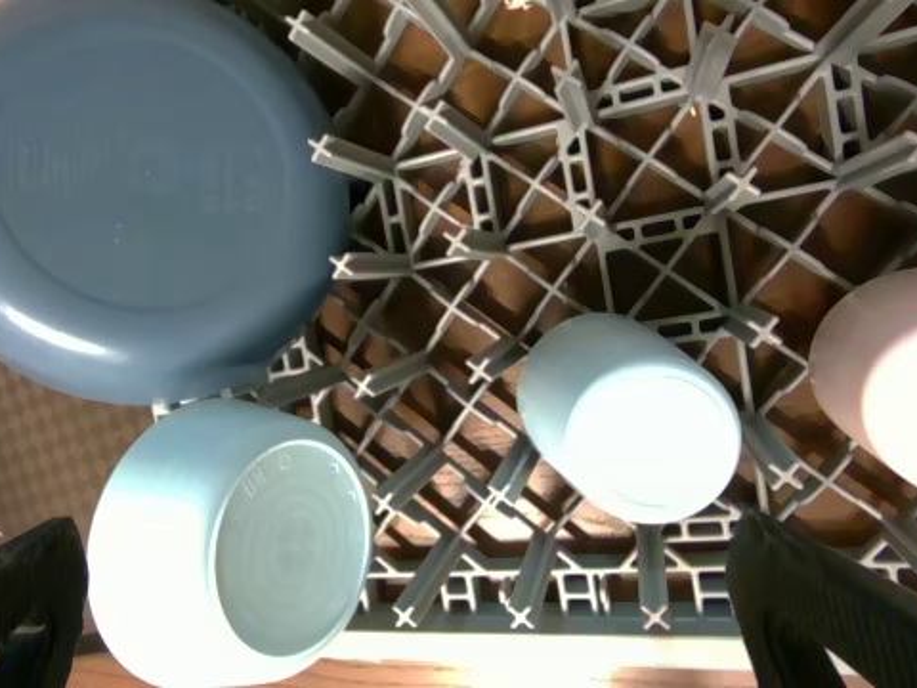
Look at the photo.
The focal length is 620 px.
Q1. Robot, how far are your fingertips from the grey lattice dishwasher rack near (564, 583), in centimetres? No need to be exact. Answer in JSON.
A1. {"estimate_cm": 27}

